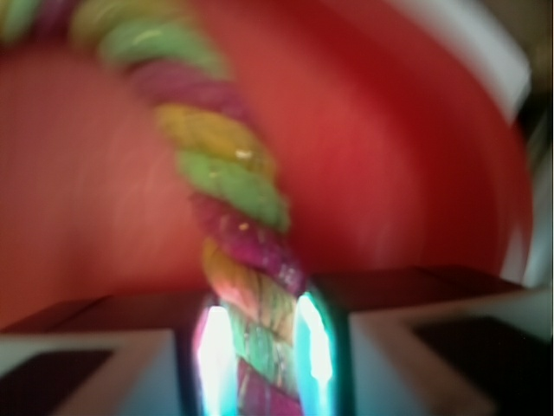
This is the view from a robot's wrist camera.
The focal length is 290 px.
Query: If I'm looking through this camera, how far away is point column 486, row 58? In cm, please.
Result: 8.5
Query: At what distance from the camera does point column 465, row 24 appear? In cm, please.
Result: 8.4
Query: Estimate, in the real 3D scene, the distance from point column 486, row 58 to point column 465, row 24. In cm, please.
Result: 1.3
